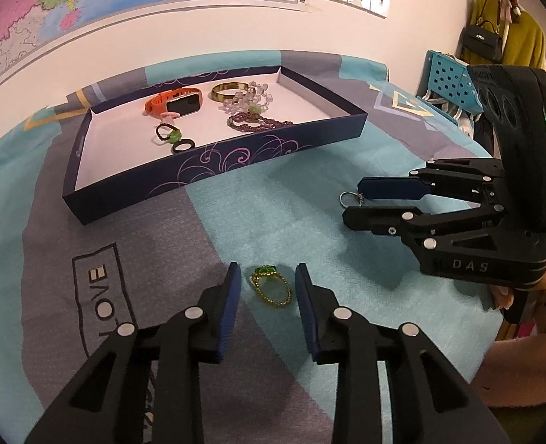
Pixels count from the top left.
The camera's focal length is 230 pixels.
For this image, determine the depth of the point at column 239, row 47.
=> 32.5 cm
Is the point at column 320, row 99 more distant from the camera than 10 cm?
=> yes
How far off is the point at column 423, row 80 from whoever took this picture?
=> 63.2 cm
